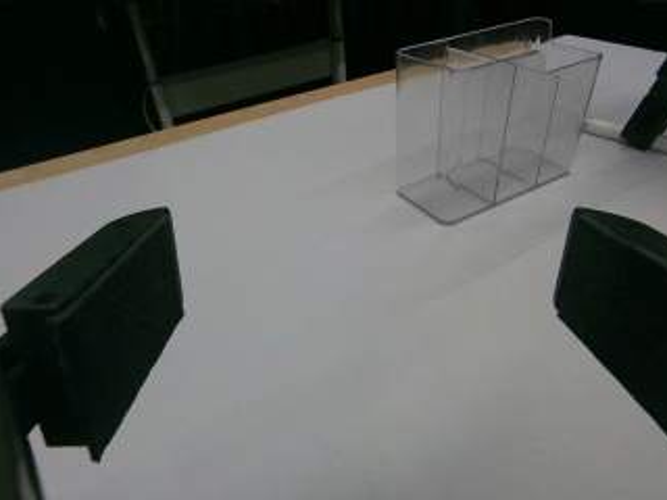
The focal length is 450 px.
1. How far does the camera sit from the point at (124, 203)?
Somewhere near 372mm.
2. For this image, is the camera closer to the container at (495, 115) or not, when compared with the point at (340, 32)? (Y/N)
Y
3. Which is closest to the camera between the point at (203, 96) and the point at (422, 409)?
Pretty sure it's the point at (422, 409).
